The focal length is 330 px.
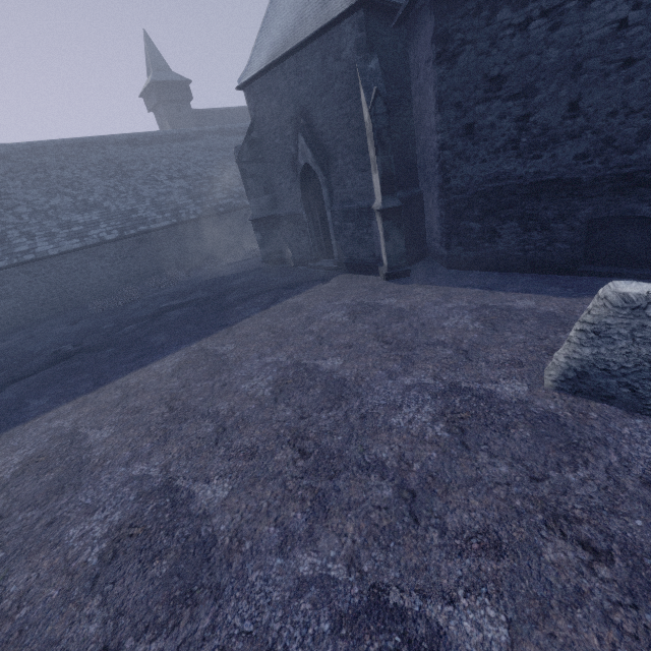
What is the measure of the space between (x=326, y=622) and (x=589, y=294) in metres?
8.13

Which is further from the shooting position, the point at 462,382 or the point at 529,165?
the point at 529,165

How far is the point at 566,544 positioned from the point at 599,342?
2.55 m

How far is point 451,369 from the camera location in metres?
5.89

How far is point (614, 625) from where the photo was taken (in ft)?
8.33

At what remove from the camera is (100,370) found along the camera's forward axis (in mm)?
9125

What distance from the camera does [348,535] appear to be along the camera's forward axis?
11.8 ft

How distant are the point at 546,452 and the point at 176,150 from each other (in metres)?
28.2

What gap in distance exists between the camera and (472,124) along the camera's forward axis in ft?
28.0

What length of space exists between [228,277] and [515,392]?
1443 cm

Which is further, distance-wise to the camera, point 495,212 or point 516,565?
point 495,212

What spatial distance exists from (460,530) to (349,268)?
1053 centimetres

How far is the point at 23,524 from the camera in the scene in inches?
184

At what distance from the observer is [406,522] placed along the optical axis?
359 centimetres

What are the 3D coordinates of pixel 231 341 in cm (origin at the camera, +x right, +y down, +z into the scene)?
(-263, 44, 910)

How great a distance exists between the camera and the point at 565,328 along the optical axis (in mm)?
6340

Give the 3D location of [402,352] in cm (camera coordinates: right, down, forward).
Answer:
(159, 56, 675)

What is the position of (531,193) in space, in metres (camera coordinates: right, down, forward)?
(5.21, -3.33, 8.23)

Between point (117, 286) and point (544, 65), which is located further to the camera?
point (117, 286)

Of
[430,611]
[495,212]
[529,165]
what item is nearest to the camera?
[430,611]

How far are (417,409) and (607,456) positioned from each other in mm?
2288

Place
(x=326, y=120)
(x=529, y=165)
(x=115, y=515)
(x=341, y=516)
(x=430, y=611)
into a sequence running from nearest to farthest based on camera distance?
(x=430, y=611)
(x=341, y=516)
(x=115, y=515)
(x=529, y=165)
(x=326, y=120)

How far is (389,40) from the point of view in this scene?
32.1 ft
